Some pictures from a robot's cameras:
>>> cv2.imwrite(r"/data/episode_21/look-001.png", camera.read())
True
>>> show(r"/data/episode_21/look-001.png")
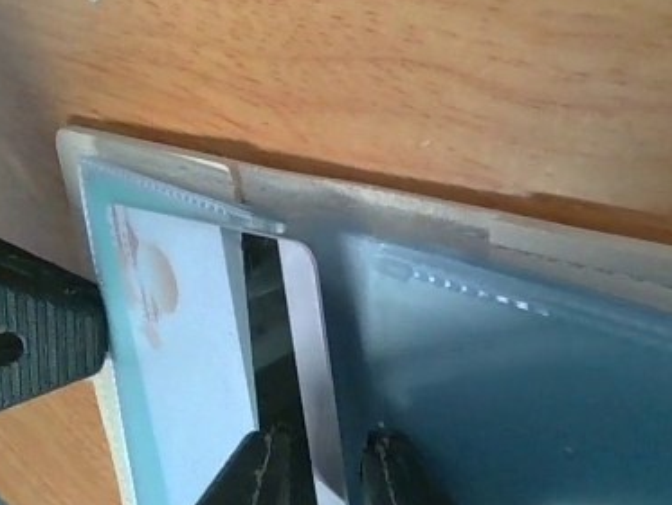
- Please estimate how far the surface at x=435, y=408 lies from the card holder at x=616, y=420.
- Around 24 mm, point to point.
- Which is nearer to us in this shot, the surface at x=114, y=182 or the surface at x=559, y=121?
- That would be the surface at x=559, y=121.
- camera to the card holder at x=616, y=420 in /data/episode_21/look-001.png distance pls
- The card holder at x=616, y=420 in /data/episode_21/look-001.png sits about 75 mm away.
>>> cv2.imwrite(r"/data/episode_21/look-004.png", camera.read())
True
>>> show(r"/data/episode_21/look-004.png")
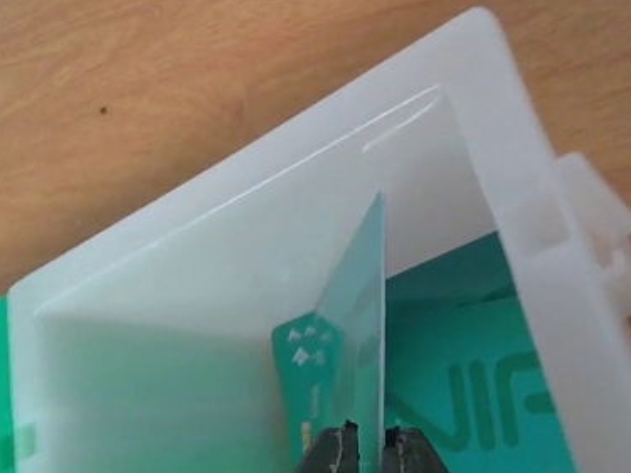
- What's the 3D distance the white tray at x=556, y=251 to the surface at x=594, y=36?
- Just about 105 mm.
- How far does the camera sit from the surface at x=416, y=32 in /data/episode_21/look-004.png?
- The surface at x=416, y=32 in /data/episode_21/look-004.png sits about 195 mm away.
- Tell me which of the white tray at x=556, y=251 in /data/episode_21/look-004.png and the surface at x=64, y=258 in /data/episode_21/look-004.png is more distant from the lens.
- The more distant is the surface at x=64, y=258 in /data/episode_21/look-004.png.
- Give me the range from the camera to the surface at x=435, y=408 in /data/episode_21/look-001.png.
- 92 mm or so.
